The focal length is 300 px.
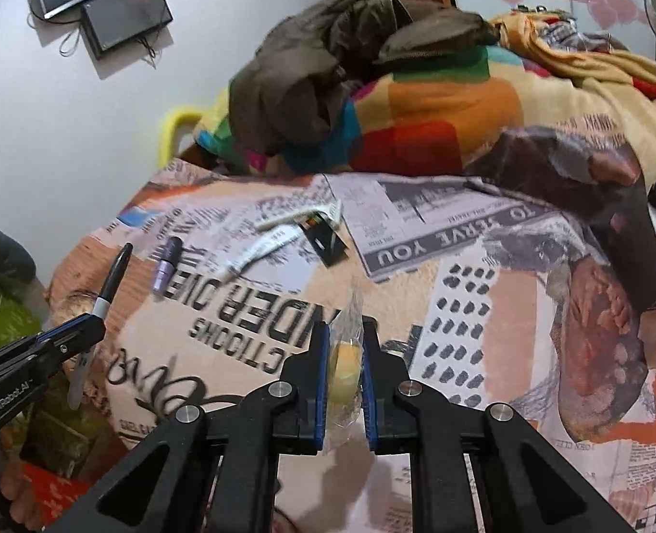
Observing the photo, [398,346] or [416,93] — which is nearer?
[398,346]

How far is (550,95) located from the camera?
0.862 ft

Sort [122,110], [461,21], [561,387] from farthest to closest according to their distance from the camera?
[122,110], [461,21], [561,387]

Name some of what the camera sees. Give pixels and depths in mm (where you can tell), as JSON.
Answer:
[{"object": "black card", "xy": [326, 241], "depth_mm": 289}, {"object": "white stick", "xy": [299, 217], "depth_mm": 318}, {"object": "clear wrapper", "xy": [347, 359]}, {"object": "white tube", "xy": [264, 246], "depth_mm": 313}]

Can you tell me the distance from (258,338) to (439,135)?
32.4cm

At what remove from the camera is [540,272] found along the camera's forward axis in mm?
198

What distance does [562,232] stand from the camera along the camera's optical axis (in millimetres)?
213

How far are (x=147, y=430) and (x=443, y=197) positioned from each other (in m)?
0.417

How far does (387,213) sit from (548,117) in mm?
257

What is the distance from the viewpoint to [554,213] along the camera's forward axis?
22.9 cm

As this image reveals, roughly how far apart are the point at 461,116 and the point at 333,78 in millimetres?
187

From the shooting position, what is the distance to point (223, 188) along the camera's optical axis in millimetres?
465

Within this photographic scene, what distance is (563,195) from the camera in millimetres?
261

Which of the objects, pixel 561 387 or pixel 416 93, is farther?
pixel 416 93

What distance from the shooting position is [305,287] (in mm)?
265

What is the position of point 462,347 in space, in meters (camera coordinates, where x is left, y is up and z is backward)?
(-0.093, -0.057, -0.186)

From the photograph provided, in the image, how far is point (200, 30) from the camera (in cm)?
104.4

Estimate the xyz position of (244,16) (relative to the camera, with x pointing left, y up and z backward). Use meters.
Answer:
(0.503, 1.440, -1.210)
